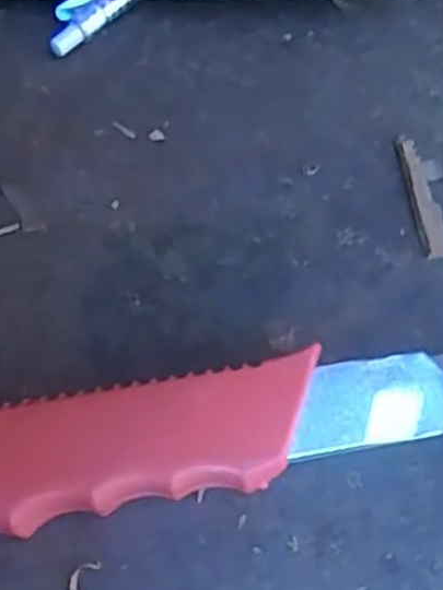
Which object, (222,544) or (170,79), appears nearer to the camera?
(222,544)

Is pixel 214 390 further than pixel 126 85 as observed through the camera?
No

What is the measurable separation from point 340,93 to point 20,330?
4.62 inches

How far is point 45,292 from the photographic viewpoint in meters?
0.207

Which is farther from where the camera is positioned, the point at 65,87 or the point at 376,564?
the point at 65,87

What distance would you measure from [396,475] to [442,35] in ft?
0.460

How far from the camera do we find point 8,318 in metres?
0.204

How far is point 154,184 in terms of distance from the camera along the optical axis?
0.732ft

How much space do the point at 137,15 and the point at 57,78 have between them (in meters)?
0.035

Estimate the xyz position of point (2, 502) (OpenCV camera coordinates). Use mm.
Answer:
(-46, 43, 168)

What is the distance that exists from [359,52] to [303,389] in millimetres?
118

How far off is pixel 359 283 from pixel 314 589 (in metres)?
0.075

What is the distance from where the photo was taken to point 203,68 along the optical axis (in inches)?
9.53

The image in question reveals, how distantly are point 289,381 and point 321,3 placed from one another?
133 mm

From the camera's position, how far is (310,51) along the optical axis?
0.245 metres

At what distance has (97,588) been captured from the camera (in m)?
0.175

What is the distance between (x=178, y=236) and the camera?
0.708 ft

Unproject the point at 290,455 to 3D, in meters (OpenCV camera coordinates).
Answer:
(0.015, 0.035, 0.176)

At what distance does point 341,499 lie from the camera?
18.3 cm

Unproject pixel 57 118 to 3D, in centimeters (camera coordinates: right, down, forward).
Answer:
(-5.0, -5.4, 23.4)

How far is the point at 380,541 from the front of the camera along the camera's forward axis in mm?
180
